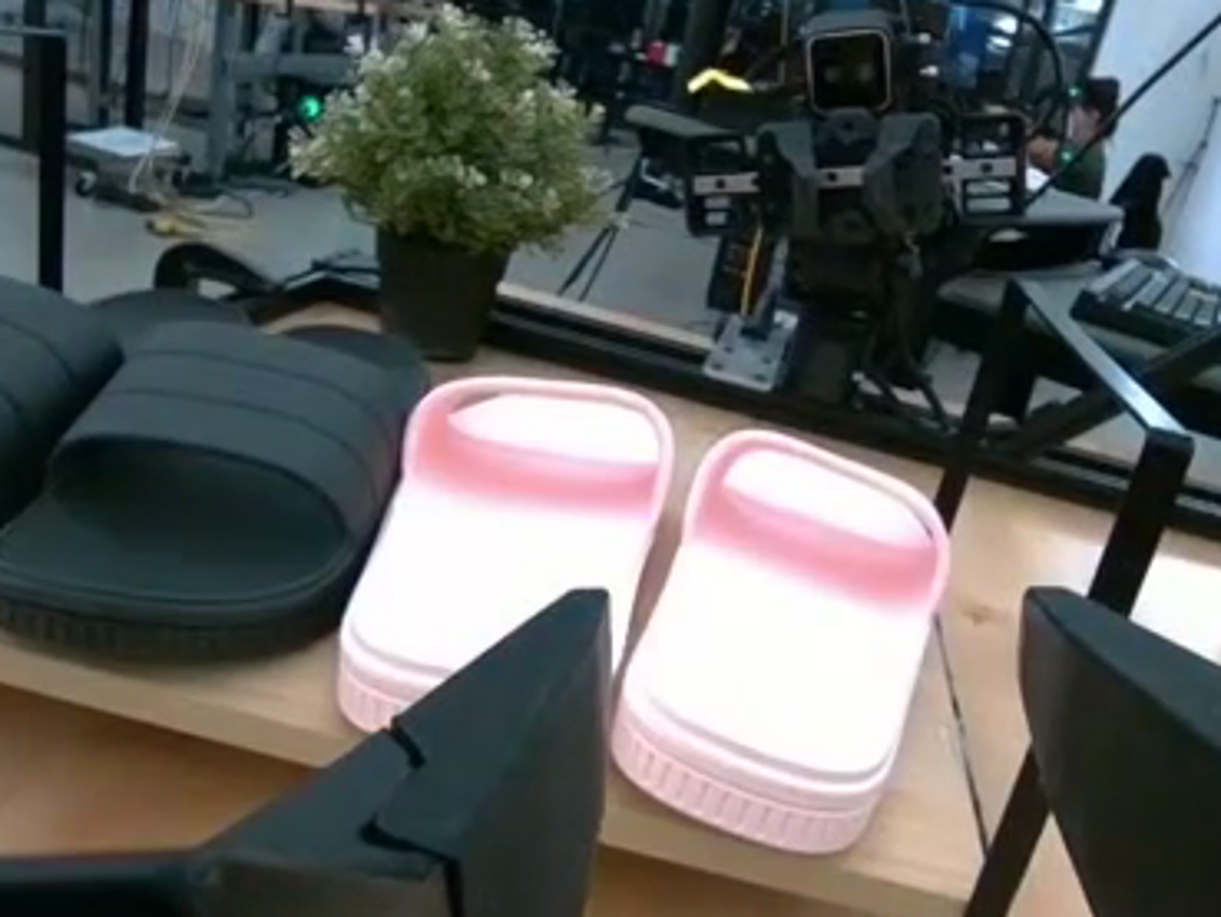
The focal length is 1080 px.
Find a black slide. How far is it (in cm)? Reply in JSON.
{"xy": [186, 547], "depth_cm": 31.3}
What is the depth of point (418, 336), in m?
0.706
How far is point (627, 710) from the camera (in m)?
0.303
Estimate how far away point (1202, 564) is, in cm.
71.2
